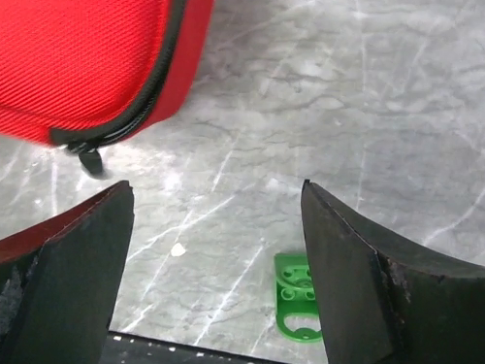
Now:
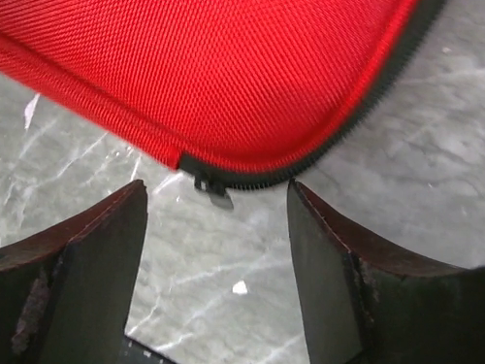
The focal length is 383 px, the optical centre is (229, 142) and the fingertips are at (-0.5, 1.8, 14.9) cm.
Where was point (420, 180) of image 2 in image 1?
[293, 106]
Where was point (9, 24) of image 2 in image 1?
out of view
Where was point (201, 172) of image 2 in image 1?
[70, 140]
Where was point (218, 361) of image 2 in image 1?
[181, 323]
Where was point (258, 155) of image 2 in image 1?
[108, 108]
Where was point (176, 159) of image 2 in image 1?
[47, 136]
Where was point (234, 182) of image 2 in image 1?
[99, 135]
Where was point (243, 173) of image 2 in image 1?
[100, 126]
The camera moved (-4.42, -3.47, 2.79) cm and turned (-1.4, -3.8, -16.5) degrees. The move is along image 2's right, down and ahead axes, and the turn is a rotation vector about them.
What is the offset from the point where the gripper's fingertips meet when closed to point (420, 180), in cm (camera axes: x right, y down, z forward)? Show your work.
Same point in image 1: (293, 106)
Lens distortion: small
Without the rotation = (293, 106) rotated by (1.4, 3.8, 16.5) degrees = (328, 120)
Shift in x = 328 - 420 = -92 px
Pixels from centre = 328 - 229 = 99 px
Depth = (focal length * move right - pixels from centre * move ahead) / shift = (383 * (-4.42) - 99 * 2.79) / (-92) = (-1692.86 - 276.21) / (-92) = -1969.07 / (-92) = 21.4 cm
Right of the camera = (x - centre x) * depth / focal length = (420 - 229) * 21.4 / 383 = 10.7 cm
Down from the camera = (y - centre y) * depth / focal length = (180 - 142) * 21.4 / 383 = 2.1 cm
From the fingertips = (right, down, depth) - fingertips = (10.7, 2.1, 21.4) - (-0.5, 1.8, 14.9) = (11.2, 0.3, 6.5) cm
Between the fingers? no
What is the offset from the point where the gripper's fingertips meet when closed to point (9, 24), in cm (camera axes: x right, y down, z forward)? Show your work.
Same point in image 1: out of view, so can't triangulate
Estimated depth ~ 14.2 cm
Right of the camera = (x - centre x) * depth / focal length = (9 - 229) * 14.2 / 383 = -8.2 cm
Down from the camera = (y - centre y) * depth / focal length = (24 - 142) * 14.2 / 383 = -4.4 cm
From the fingertips = (right, down, depth) - fingertips = (-8.2, -4.4, 14.2) - (-0.5, 1.8, 14.9) = (-7.7, -6.2, -0.7) cm
Between the fingers? no
